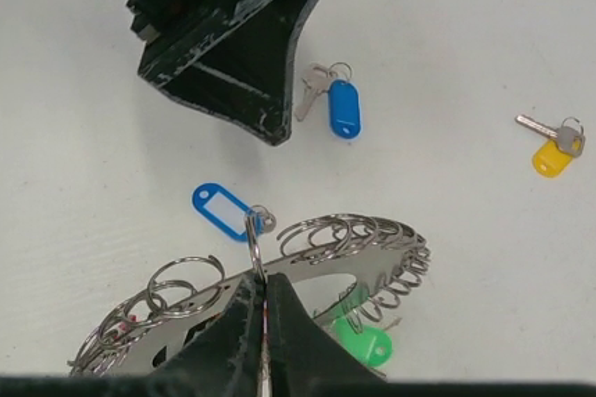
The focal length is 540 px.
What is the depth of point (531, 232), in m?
0.362
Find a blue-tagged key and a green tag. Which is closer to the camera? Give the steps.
Blue-tagged key: pixel (342, 95), depth ≈ 38.3 cm
Green tag: pixel (370, 347), depth ≈ 30.5 cm
Comparison: 30.5 < 38.3
Answer: green tag
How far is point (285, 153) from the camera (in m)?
0.361
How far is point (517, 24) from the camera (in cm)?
45.1
